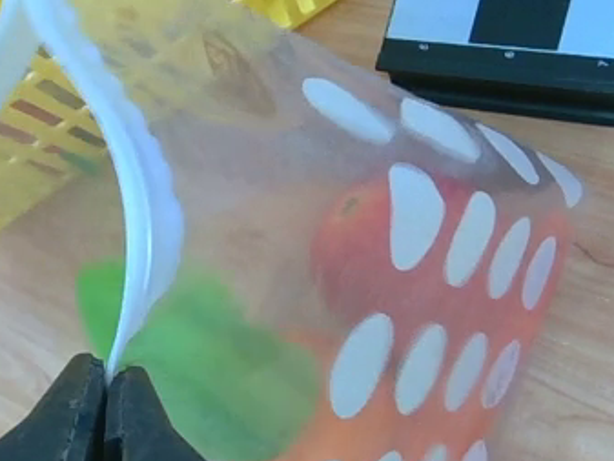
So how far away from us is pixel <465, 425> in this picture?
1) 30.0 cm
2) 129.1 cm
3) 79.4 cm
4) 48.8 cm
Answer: 1)
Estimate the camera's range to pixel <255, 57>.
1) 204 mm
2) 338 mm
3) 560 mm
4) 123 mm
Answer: 1)
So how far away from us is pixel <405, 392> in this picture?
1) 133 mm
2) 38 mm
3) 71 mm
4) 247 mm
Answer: 4)
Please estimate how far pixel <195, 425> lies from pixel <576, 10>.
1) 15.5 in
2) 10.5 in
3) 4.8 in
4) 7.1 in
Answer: 2)
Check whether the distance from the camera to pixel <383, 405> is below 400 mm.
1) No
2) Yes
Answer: 2)
